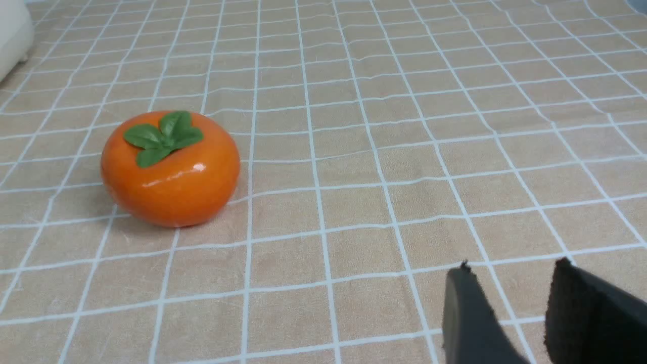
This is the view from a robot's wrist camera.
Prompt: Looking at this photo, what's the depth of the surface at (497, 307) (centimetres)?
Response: Roughly 25.4 centimetres.

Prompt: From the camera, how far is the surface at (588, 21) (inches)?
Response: Roughly 20.0 inches.

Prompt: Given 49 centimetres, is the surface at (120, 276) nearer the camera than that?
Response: Yes.

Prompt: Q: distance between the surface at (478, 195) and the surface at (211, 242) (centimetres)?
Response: Roughly 18.4 centimetres.

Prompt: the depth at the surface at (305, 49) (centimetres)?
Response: Roughly 50.5 centimetres.

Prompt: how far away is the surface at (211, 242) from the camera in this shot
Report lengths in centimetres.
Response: Roughly 30.1 centimetres.

